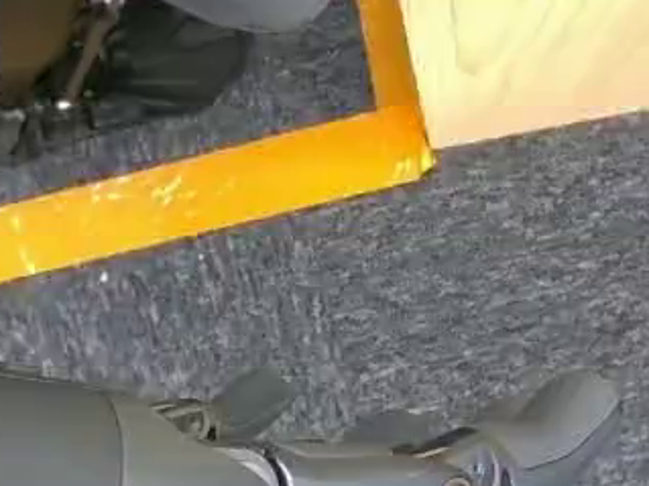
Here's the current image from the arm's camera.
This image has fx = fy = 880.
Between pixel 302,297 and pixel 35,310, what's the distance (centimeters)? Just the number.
19.4
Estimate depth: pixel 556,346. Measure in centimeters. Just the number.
58.9
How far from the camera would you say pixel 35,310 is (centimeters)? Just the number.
64.4
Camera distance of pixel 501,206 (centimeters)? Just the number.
59.6
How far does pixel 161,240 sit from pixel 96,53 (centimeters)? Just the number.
13.3
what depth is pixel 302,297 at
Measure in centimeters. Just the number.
61.6
